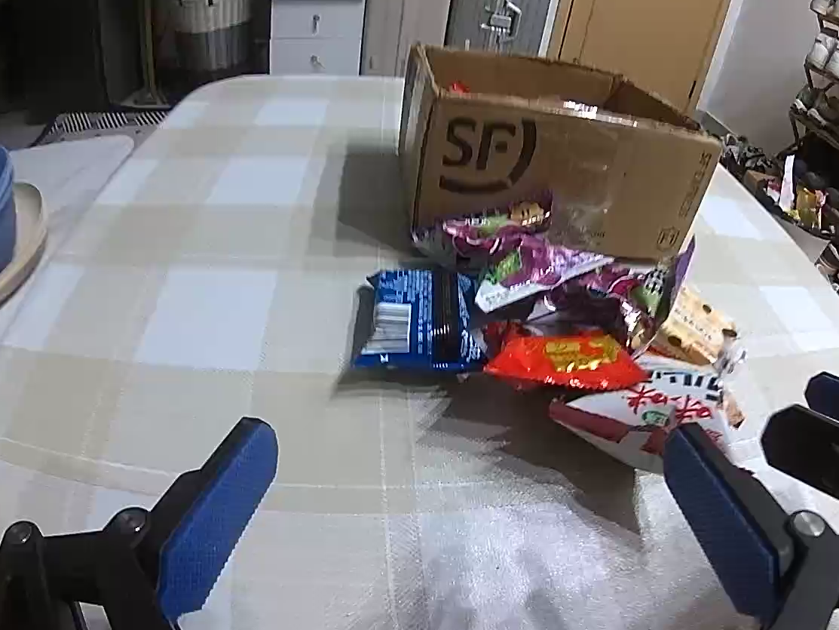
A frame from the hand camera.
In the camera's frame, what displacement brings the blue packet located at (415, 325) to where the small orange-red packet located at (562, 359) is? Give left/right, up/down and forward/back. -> 7.5 centimetres to the right, 1.4 centimetres down and 3.5 centimetres back.
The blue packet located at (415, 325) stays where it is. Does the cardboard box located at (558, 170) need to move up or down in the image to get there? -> Down.
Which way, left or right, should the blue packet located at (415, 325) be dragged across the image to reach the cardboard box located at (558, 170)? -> Right.
